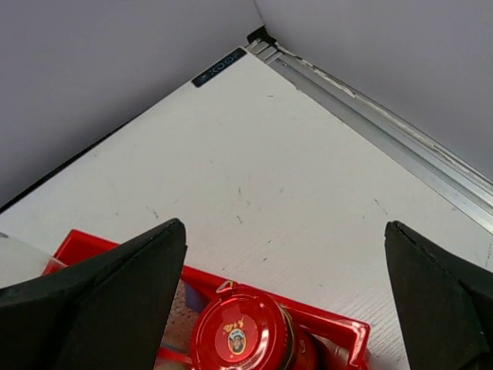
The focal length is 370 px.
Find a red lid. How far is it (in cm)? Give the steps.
Pixel: (241, 343)
Opposite edges: (196, 326), (288, 357)
Span in the image = sqrt((288 - 196)^2 + (357 - 326)^2) = 97 px
Actual span: about 6.5 cm
Depth = focal length * actual span / span in the image = 370 * 6.5 / 97 = 24.8 cm
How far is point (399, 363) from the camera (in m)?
0.323
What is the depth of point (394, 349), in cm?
33.0
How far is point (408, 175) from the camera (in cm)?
42.4
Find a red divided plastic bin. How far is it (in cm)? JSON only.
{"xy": [343, 334], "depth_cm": 28.7}
